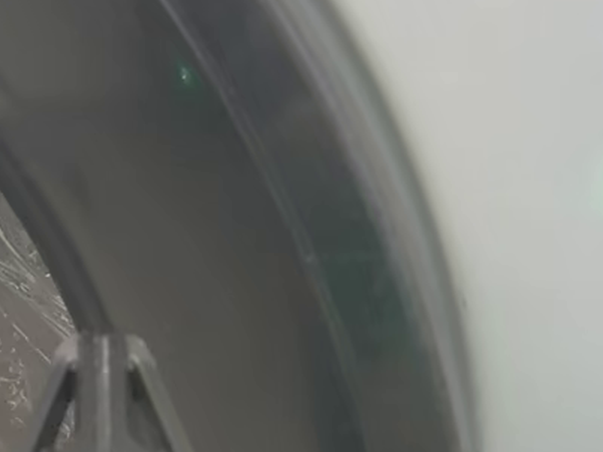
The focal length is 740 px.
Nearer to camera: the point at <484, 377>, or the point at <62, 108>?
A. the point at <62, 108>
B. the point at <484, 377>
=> A.
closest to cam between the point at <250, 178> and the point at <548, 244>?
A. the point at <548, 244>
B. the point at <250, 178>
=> B.
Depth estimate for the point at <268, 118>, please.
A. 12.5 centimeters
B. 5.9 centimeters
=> A.
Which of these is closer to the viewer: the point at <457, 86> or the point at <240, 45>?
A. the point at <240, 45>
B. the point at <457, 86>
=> A.
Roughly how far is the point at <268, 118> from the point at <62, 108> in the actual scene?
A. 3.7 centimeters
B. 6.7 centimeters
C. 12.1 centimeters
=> A.
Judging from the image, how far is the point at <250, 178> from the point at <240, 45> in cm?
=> 2.1 centimeters
